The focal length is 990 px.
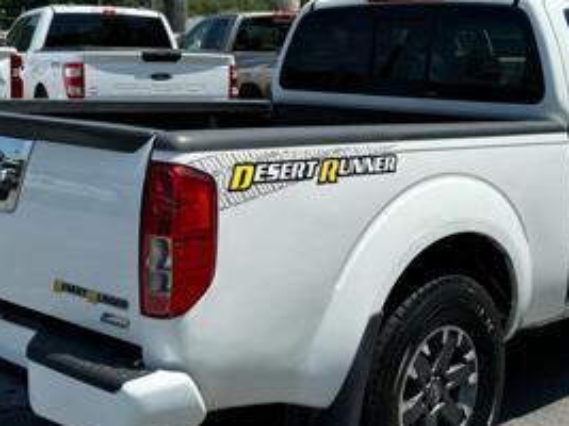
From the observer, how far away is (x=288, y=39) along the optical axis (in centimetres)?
539

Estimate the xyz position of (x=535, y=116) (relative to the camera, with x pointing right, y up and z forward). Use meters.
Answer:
(1.08, 0.42, 4.20)

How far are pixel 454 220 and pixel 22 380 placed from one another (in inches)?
61.6

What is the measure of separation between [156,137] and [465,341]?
5.16ft

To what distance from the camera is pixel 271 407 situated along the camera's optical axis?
3589 millimetres

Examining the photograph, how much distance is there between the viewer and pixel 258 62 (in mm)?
15034

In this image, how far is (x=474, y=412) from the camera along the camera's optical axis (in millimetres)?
3811

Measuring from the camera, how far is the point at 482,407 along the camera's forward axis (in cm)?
385

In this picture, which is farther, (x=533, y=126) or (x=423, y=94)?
(x=423, y=94)

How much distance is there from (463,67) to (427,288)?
4.85 feet

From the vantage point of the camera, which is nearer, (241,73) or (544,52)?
(544,52)

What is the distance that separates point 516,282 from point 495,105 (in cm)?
87

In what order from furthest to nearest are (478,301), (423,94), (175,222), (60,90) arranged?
(60,90) → (423,94) → (478,301) → (175,222)

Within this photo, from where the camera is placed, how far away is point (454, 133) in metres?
3.56

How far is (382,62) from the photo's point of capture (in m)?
4.90

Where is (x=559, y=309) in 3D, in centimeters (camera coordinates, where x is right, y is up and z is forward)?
(120, -42, 431)

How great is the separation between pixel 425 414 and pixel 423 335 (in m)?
0.34

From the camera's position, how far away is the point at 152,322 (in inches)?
112

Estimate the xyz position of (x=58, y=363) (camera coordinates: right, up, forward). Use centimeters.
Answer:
(-66, -44, 294)

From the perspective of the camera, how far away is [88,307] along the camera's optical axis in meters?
3.05

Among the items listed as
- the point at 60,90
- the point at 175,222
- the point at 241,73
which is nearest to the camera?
the point at 175,222

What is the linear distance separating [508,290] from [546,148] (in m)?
0.60

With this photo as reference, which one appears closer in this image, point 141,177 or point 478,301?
point 141,177
